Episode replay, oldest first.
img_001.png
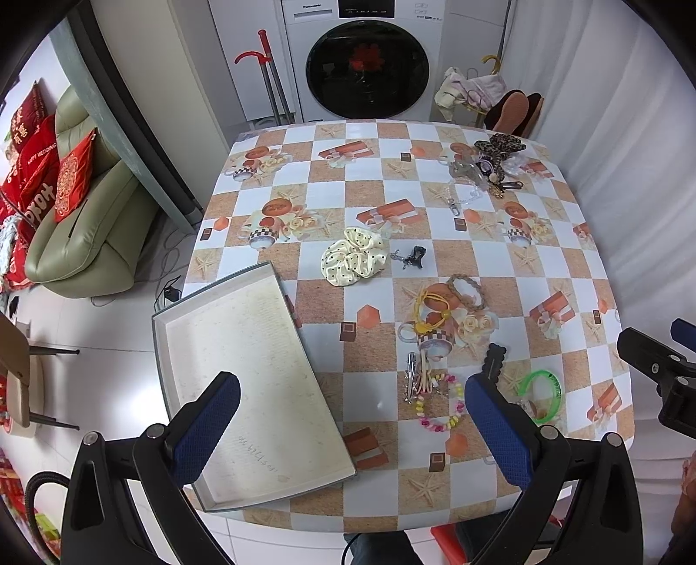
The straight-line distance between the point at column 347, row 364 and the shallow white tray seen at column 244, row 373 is 13.7 cm.
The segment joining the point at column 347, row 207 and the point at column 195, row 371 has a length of 34.5 cm.
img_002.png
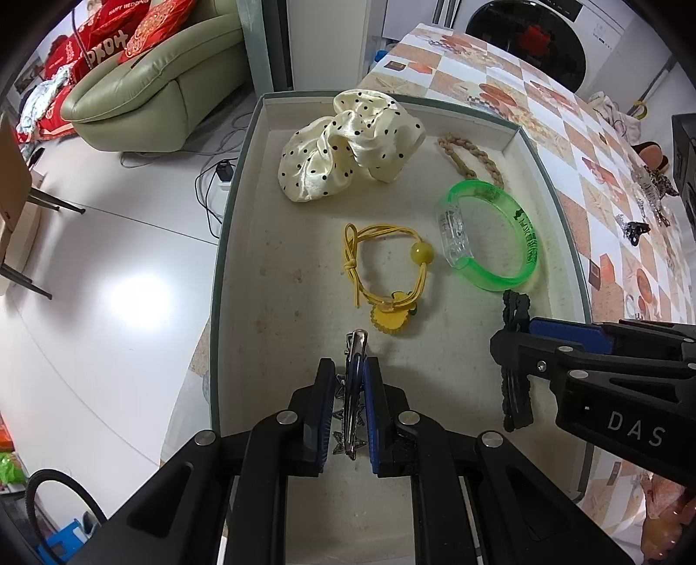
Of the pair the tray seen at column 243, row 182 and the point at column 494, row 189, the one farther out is the point at column 494, row 189.
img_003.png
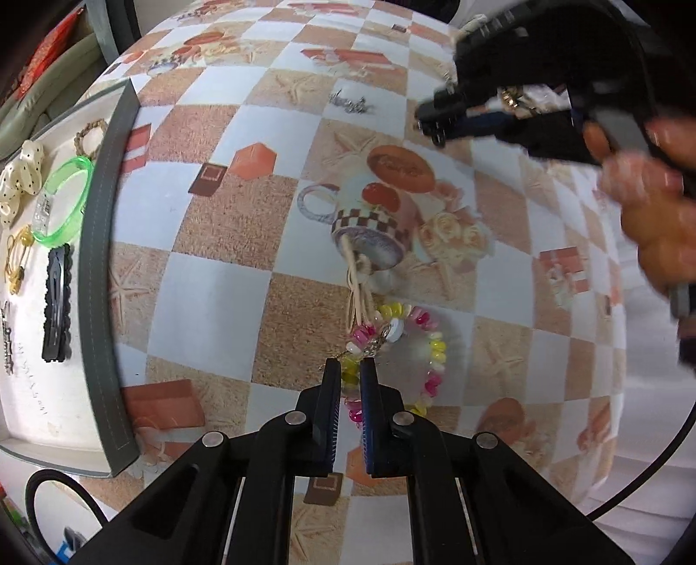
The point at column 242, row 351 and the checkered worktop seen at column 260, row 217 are 7.9 cm apart.
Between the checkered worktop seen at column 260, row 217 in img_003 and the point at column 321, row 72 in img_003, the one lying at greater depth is the point at column 321, row 72 in img_003.
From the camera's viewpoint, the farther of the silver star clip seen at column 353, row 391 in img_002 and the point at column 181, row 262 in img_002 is the point at column 181, row 262 in img_002.
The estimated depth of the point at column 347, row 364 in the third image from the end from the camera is 33.0 cm.
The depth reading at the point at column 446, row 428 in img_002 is 12.7 cm.
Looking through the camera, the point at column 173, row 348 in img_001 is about 33.8 cm away.
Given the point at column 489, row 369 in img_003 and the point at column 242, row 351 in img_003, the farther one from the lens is the point at column 489, row 369 in img_003.
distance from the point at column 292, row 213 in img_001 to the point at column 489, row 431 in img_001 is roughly 41.6 cm
